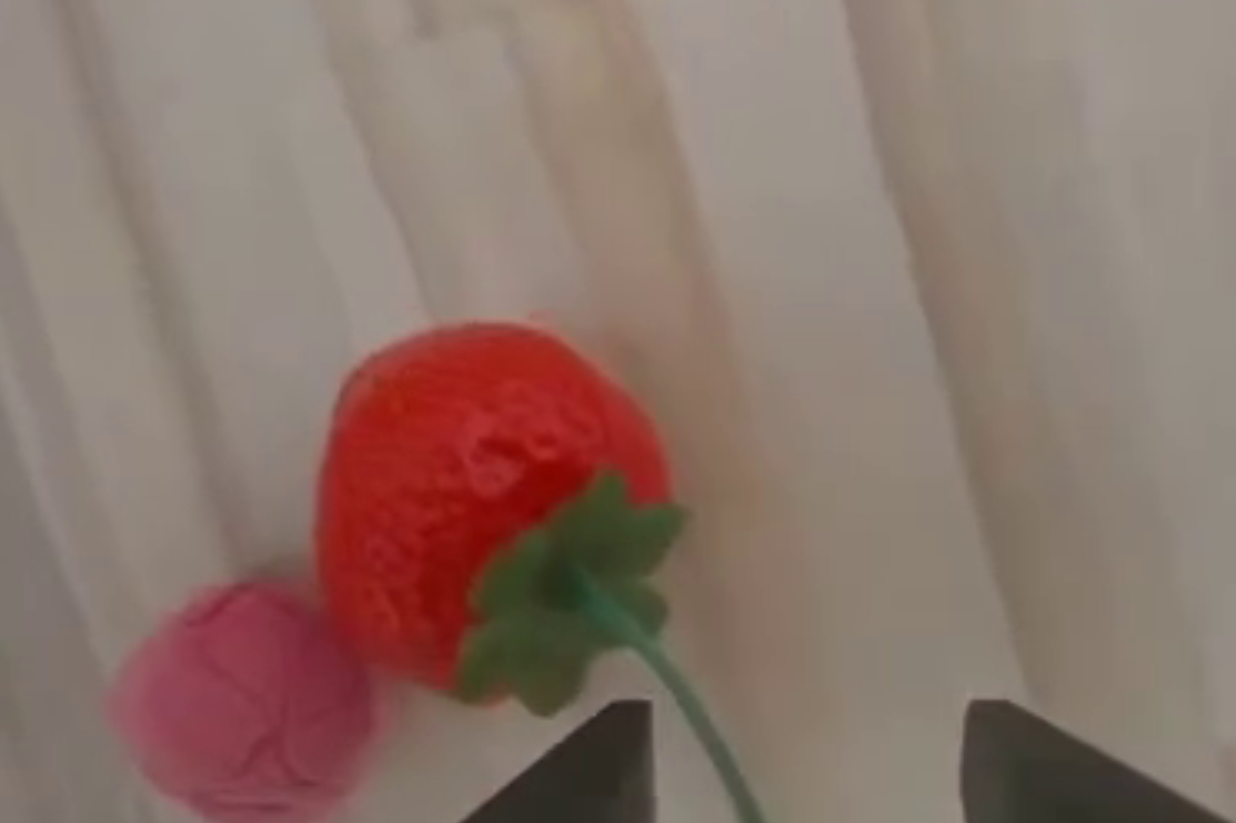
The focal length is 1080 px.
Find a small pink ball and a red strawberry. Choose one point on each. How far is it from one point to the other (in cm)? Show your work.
Small pink ball: at (248, 704), depth ≈ 12.6 cm
Red strawberry: at (484, 528), depth ≈ 10.4 cm
Offset in the image plane ≈ 3.9 cm
Depth offset = 12.6 - 10.4 = 2.2 cm
Straight-line distance = sqrt(offset in the image plane^2 + depth offset^2) = sqrt(3.9^2 + 2.2^2) = 4.5 cm
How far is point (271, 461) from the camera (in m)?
0.136
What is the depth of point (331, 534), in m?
0.110
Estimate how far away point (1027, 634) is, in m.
0.138
